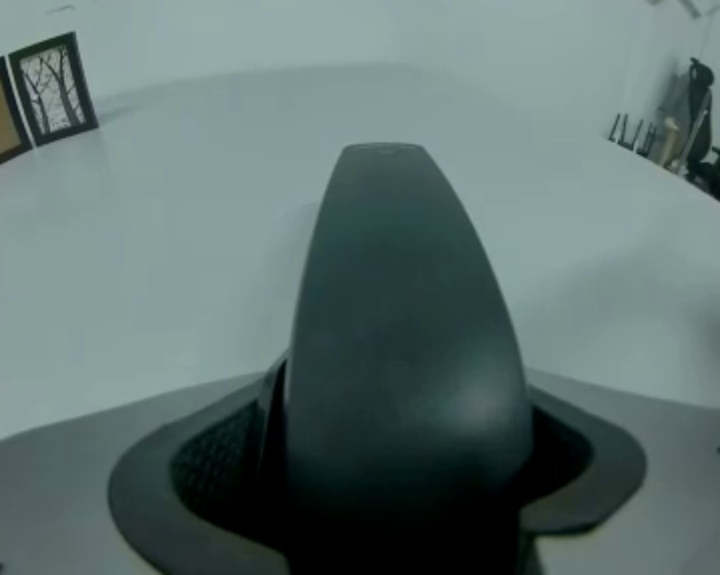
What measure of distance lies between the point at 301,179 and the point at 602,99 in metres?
1.834

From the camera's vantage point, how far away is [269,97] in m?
0.402

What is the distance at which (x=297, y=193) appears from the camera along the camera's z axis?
0.206m

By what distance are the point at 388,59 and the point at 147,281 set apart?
0.845 meters

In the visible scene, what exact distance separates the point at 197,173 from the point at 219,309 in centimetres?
15.7

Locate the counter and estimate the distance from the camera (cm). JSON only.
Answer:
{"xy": [149, 265], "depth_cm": 15.3}

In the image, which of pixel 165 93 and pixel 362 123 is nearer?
pixel 362 123

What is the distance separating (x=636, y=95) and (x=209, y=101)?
7.558 feet

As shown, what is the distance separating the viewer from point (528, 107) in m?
0.983

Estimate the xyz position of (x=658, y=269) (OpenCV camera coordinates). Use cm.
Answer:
(20.4, -0.4, 15.2)

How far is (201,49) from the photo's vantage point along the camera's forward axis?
51.5 centimetres

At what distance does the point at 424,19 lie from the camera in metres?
0.623

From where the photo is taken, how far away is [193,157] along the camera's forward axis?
0.252 m

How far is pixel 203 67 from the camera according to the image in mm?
546

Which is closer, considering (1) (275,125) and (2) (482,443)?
(2) (482,443)

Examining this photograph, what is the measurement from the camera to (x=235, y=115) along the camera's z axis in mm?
342

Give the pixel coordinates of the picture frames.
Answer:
(19, 103)

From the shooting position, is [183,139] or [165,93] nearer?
[183,139]

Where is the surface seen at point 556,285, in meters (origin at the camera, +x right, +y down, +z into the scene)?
(0.106, 0.002, 0.145)
